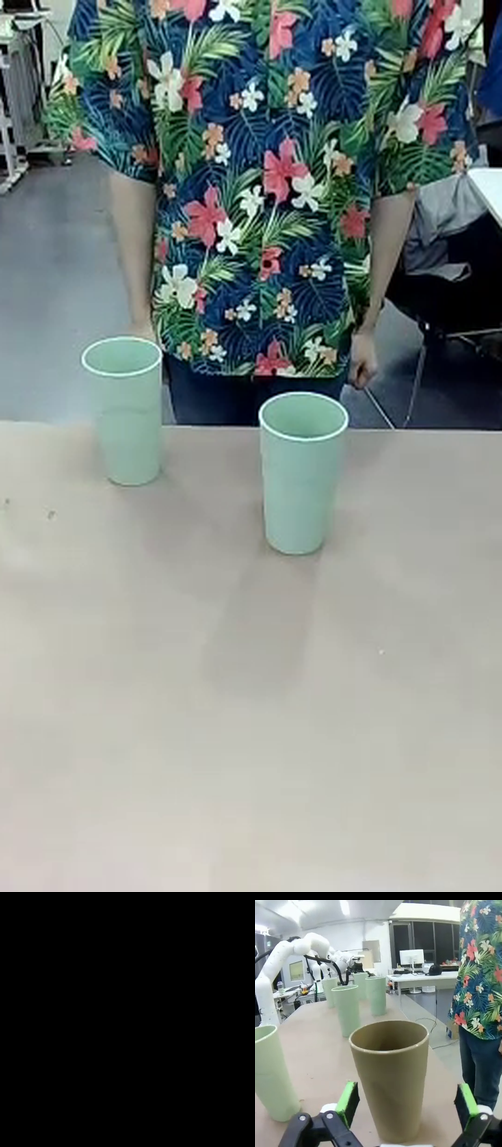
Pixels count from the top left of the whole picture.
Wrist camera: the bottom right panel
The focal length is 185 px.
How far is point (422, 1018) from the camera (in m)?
3.232
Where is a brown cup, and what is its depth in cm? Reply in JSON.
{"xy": [390, 1075], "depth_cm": 17.4}
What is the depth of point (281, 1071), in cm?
25.0
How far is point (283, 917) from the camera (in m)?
3.372
